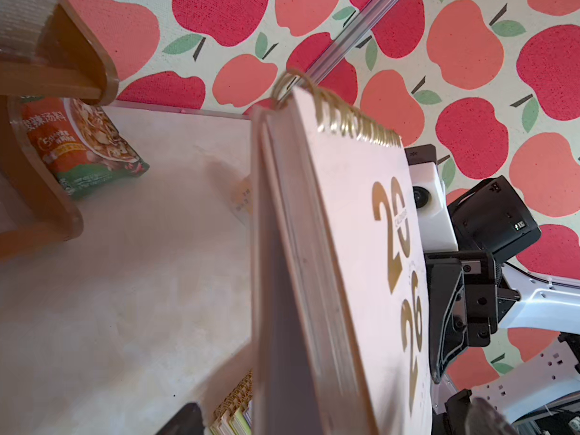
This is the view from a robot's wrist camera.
Next: pixel (277, 71) or pixel (254, 161), which is closer to the camera?
pixel (254, 161)
Depth of pixel (297, 17) from the viewer? Report lengths in cm.
around 66.5 centimeters
Guess how far pixel (302, 44) is from the lens. Report lengths in cm.
around 74.9 centimeters
In terms of distance from the camera, does pixel (527, 211) exceed pixel (118, 364)?
no
Looking at this photo, what's the depth of pixel (187, 318)? Report lengths in cm.
around 39.6 centimeters
